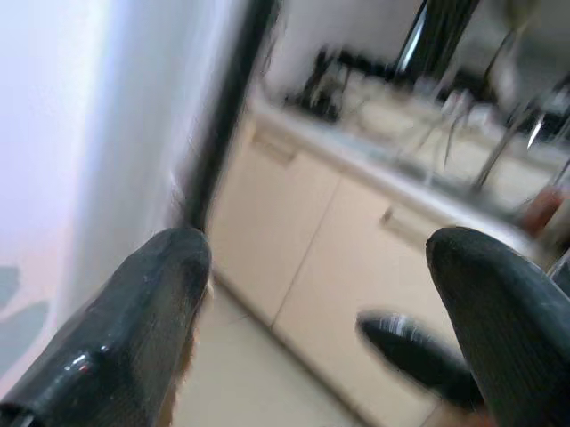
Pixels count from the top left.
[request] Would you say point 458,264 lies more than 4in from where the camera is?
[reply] nope
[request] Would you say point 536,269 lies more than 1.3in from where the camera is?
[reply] yep
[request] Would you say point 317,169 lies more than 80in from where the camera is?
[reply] nope
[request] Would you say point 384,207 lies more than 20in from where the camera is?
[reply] yep
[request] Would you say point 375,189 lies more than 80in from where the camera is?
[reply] nope
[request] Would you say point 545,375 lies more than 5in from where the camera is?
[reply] nope
